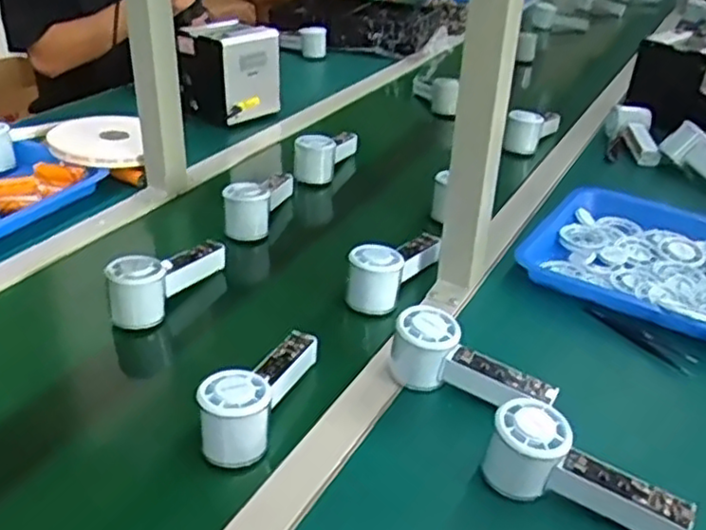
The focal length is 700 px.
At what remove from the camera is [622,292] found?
0.766 meters

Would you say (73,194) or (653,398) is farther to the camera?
(73,194)

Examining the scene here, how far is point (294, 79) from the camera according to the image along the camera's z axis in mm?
1483

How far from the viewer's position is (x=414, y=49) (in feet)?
5.027

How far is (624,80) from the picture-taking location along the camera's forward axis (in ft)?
3.860

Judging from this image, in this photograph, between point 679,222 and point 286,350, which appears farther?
point 679,222

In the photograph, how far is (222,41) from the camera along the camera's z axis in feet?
3.554

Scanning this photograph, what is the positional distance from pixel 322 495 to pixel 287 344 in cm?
16.7

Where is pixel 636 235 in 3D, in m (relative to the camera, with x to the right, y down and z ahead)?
(0.364, -0.038, 0.904)

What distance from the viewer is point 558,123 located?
1166mm

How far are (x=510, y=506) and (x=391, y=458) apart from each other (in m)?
0.099

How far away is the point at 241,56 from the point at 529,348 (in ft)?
2.184

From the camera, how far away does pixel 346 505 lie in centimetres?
51.5

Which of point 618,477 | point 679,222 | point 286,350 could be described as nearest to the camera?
point 618,477

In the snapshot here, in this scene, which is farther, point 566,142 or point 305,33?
point 305,33

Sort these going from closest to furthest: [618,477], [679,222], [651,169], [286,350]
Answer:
[618,477]
[286,350]
[679,222]
[651,169]

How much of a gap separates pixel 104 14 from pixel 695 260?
105.6cm

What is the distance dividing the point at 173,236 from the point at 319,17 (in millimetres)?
720

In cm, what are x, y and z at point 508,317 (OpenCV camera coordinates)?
(16.4, 5.6, 74.5)

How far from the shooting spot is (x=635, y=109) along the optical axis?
1195 millimetres

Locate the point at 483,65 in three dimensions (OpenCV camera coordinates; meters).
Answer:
(0.121, -0.186, 0.654)

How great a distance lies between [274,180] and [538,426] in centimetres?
55.9

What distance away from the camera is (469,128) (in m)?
0.709
